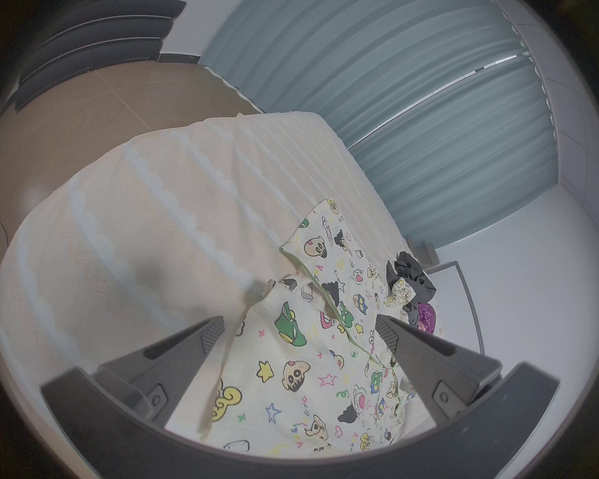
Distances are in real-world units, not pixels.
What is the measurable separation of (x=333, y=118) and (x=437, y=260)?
189.5 centimetres

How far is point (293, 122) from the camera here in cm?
50.4

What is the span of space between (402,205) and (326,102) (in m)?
1.206

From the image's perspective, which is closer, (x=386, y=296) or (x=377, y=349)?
(x=377, y=349)

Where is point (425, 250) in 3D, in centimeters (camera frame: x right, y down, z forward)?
(156.9, 13.6, 168.2)

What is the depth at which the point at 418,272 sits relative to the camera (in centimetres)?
62.0

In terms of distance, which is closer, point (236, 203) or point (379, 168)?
point (236, 203)

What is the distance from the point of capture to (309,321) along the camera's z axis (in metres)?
0.179

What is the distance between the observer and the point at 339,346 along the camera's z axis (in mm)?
206

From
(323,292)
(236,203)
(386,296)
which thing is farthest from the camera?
(386,296)

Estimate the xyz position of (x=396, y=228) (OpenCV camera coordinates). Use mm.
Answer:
(828, -92, 1236)

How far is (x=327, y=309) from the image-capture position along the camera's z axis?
0.243 metres

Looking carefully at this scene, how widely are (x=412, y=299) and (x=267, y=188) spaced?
640 mm

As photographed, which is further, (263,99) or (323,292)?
(263,99)

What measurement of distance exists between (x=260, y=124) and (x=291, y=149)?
0.100m

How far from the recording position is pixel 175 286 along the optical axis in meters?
0.113

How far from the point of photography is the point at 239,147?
246 mm

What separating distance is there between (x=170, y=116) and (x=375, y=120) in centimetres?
140.3

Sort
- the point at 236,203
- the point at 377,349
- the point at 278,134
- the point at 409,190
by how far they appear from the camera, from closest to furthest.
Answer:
the point at 236,203 → the point at 377,349 → the point at 278,134 → the point at 409,190

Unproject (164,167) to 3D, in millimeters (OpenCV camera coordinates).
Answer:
(-151, -81, 140)

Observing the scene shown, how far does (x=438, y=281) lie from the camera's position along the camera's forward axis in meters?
1.386

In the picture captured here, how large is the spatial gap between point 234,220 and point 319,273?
0.455ft

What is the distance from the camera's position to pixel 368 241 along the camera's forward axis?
20.20 inches
